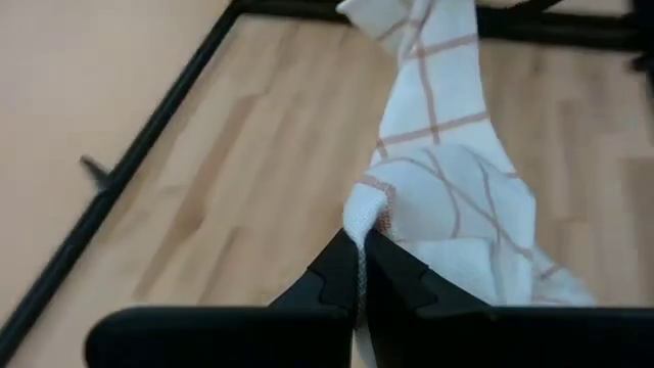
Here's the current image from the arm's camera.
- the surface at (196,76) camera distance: 61.9cm
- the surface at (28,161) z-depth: 50.7cm
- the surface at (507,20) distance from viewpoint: 60.7cm
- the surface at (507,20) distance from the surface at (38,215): 84.4cm
